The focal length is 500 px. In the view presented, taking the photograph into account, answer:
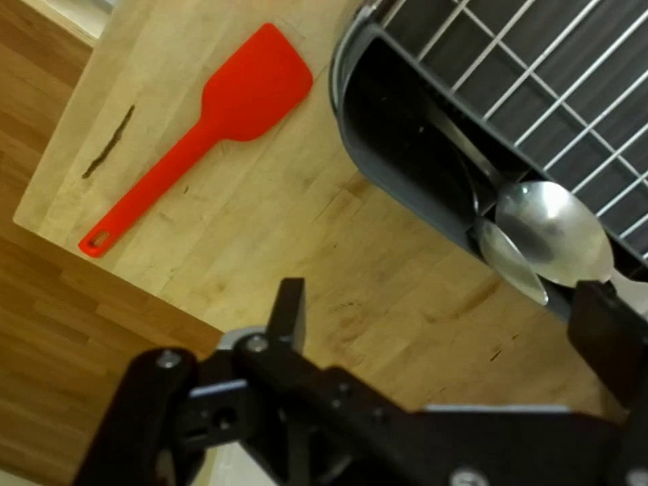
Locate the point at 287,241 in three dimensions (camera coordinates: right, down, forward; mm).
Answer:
(-32, -1, 442)

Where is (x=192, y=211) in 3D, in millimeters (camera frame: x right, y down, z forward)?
(-113, -27, 429)

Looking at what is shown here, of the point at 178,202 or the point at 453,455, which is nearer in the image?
the point at 453,455

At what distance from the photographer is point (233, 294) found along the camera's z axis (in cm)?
47.8

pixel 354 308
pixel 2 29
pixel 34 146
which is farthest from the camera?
pixel 34 146

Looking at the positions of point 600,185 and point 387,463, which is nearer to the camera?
point 387,463

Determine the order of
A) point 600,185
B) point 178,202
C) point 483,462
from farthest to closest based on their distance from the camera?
point 178,202 → point 600,185 → point 483,462

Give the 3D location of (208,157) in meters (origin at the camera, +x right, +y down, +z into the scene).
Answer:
(-0.092, -0.069, 0.401)

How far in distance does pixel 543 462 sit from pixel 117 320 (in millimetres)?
1798

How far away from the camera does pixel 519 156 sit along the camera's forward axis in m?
0.24

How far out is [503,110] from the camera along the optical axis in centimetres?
32.7

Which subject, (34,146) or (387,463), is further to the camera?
(34,146)

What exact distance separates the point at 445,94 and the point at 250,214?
0.808 ft

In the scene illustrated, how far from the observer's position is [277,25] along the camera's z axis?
0.35 m

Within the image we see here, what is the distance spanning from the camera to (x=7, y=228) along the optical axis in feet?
4.98

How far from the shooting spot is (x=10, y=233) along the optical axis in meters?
1.53

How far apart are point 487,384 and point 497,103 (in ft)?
1.08

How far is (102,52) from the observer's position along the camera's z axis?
36.1cm

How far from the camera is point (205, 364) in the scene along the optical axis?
11.7cm

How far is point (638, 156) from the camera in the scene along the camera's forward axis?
1.134 feet

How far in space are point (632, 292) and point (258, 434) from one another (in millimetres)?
242

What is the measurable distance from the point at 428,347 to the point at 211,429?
0.42m

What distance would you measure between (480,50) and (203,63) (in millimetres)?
193
